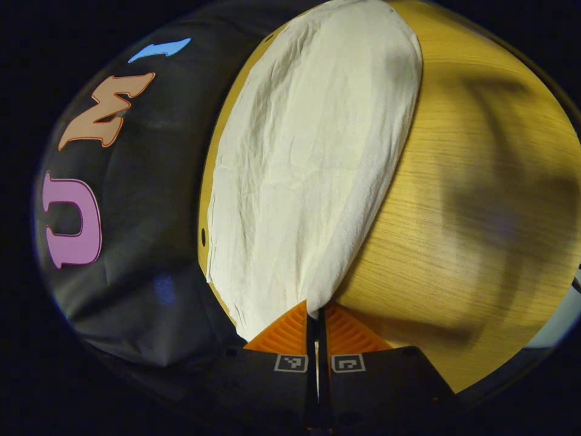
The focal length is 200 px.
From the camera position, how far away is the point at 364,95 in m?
0.099

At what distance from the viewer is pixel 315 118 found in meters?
0.136

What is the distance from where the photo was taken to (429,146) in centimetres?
7.3

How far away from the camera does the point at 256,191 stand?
207mm

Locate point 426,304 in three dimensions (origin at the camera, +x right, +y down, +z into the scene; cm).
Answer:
(7.0, 5.2, 7.3)

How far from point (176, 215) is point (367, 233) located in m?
0.594

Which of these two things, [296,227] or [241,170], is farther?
[241,170]

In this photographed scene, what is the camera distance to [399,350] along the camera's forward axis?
0.174 feet

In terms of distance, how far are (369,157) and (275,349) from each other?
123 millimetres

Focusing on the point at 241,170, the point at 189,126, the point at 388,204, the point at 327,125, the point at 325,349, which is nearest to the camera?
the point at 325,349

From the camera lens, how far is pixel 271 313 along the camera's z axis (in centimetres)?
18.7

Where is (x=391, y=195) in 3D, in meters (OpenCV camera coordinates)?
(0.054, -0.014, 0.093)

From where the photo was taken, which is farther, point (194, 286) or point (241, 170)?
point (194, 286)

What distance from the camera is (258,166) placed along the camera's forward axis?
20.1 cm

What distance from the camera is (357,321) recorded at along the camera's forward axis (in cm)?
9.3

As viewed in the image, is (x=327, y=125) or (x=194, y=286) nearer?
(x=327, y=125)

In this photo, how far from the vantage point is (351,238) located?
0.103 metres

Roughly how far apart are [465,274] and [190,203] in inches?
25.86

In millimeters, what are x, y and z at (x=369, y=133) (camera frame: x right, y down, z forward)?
(44, -56, 96)

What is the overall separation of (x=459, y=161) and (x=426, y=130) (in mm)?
26

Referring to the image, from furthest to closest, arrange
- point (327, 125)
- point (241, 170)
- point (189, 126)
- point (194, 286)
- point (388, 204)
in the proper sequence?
point (194, 286)
point (189, 126)
point (241, 170)
point (327, 125)
point (388, 204)

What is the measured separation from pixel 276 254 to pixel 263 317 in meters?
0.104

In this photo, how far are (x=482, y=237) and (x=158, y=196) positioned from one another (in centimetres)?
64.8
